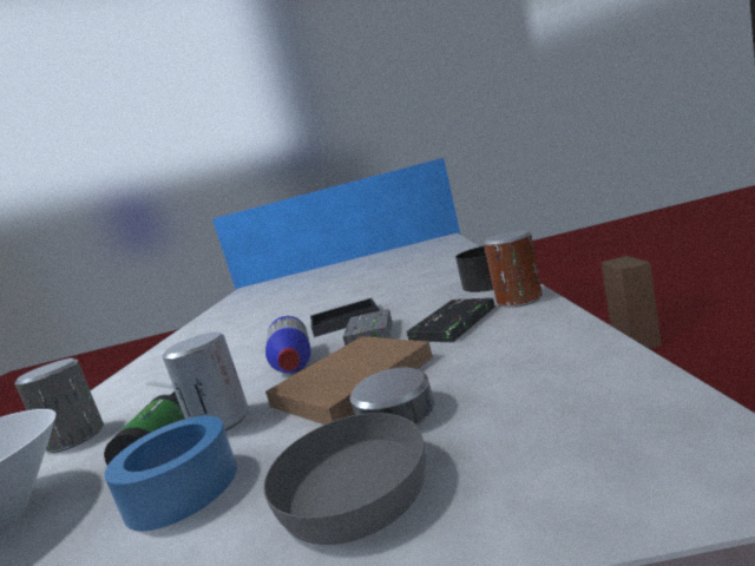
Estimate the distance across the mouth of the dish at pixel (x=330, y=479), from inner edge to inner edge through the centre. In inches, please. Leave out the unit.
5
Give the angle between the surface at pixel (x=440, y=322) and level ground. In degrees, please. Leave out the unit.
0
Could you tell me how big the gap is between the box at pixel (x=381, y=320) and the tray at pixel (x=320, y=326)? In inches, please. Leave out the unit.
1
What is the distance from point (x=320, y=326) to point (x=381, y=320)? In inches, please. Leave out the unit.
6
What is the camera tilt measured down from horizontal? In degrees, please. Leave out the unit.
11
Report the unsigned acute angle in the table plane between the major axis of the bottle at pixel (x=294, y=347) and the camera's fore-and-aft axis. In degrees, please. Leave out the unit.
9
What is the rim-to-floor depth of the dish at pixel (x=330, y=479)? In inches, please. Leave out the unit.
1
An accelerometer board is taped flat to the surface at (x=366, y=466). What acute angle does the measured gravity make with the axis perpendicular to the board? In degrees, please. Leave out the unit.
0
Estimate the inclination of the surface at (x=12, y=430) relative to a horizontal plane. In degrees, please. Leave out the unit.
58
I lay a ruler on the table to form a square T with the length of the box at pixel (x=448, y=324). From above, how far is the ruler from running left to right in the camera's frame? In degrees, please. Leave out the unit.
42
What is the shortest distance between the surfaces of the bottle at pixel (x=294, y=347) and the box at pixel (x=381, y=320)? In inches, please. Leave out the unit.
2
